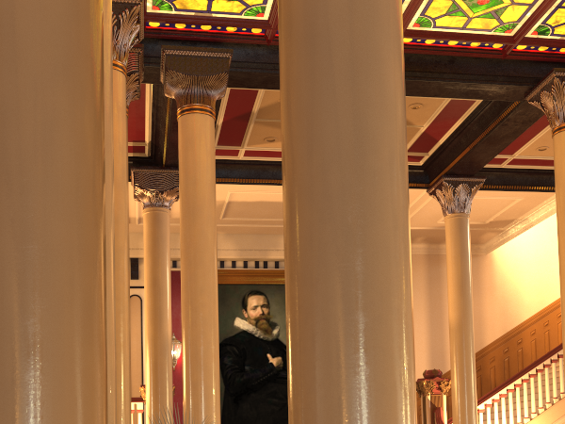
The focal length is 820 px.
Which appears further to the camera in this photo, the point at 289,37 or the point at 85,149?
the point at 289,37

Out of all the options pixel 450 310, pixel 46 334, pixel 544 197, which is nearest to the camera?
pixel 46 334

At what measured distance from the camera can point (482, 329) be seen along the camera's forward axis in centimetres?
1696

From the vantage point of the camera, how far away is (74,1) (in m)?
2.23

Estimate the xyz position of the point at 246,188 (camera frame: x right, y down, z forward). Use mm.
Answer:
(-587, -338, 13499)

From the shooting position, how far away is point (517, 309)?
17.2 meters

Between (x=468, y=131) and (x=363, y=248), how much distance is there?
919 centimetres

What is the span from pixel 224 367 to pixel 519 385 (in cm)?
569

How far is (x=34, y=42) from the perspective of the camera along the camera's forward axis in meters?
2.14

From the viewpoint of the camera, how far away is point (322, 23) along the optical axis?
91.2 inches

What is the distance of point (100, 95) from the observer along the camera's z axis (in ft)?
7.43

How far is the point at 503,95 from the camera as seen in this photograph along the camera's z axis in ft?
31.0

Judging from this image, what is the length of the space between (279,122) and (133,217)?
4.88 meters

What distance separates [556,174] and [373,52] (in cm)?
711

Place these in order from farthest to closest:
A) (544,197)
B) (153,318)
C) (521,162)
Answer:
(544,197), (521,162), (153,318)

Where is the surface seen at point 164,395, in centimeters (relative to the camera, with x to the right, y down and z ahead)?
(-152, 235, 1048)

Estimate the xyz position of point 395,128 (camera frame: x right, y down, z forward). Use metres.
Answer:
(0.30, -0.21, 2.28)

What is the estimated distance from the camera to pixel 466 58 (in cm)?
912

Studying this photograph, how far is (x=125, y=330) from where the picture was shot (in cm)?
677

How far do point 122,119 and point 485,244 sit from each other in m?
11.6

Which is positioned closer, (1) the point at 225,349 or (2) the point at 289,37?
(2) the point at 289,37

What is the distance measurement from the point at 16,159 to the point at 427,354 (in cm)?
1529

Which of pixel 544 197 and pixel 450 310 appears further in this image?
pixel 544 197
